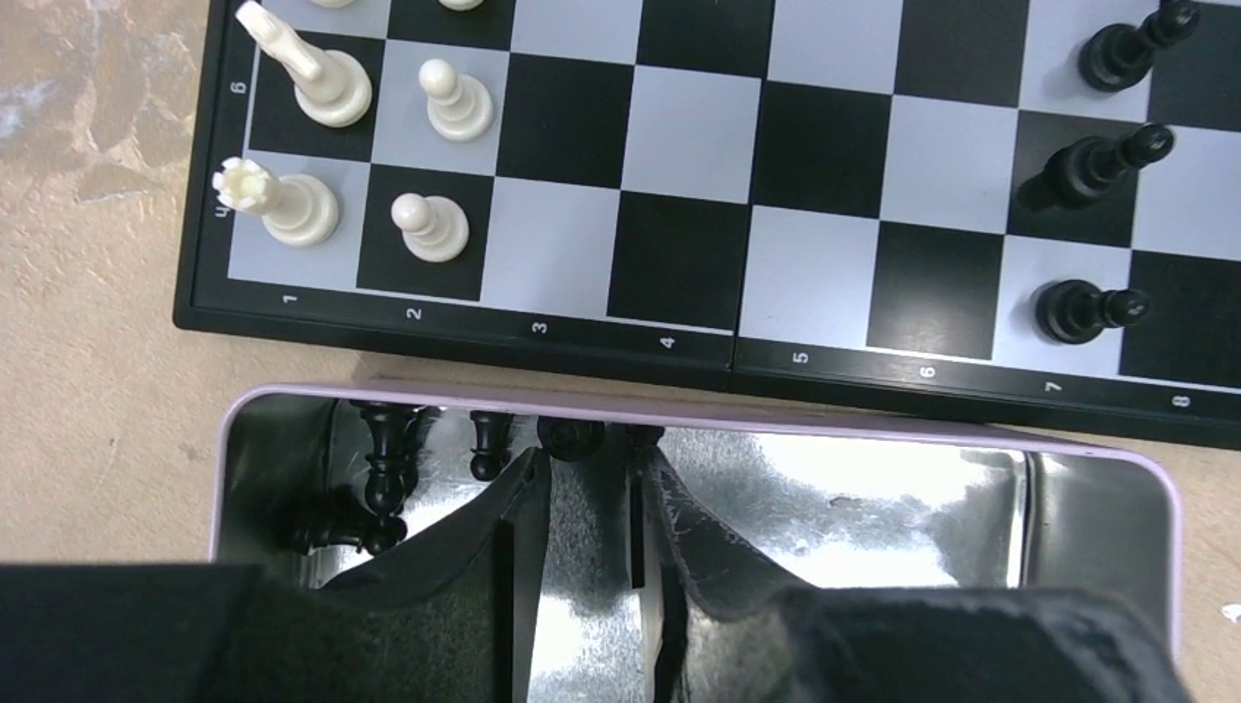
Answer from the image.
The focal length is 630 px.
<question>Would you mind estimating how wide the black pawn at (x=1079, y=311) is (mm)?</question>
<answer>13 mm</answer>
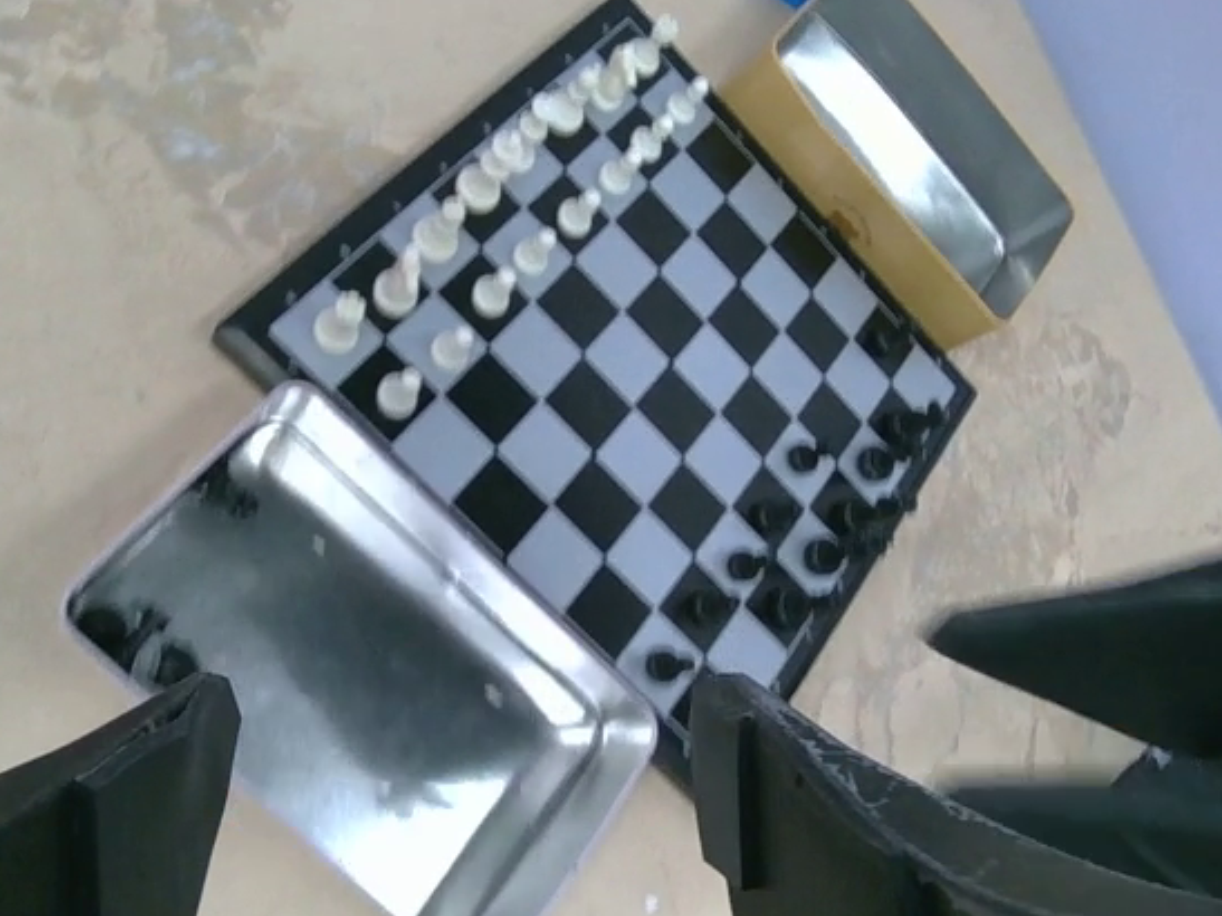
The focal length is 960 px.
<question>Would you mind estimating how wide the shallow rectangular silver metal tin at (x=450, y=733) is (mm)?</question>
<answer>123 mm</answer>
